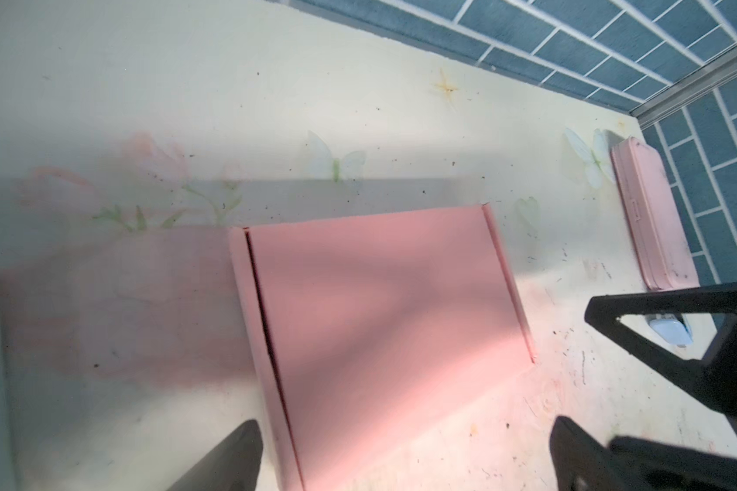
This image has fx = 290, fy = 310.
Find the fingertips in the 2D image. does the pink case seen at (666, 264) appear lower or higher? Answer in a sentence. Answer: The pink case seen at (666, 264) is higher in the 2D image.
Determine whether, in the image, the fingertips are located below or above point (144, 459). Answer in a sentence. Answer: The fingertips appear above point (144, 459) in the image.
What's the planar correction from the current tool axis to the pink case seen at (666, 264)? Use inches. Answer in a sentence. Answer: The sideways and vertical offset from the gripper's axis to the pink case seen at (666, 264) is 12.9 inches right and 3.0 inches down.
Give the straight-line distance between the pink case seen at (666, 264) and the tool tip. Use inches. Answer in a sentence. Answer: Measured at the fingertips, my distance to the pink case seen at (666, 264) is 16.7 inches.
